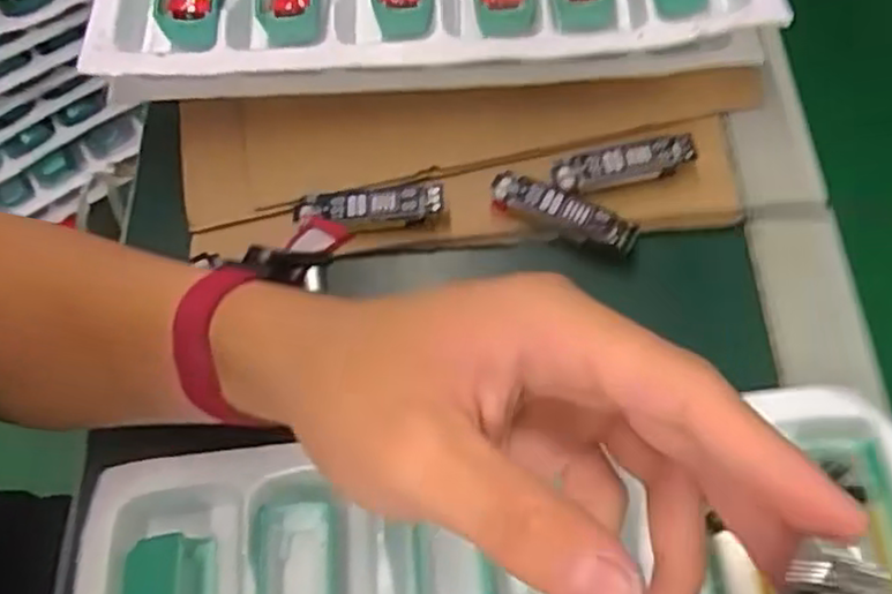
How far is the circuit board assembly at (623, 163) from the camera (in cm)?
37.7
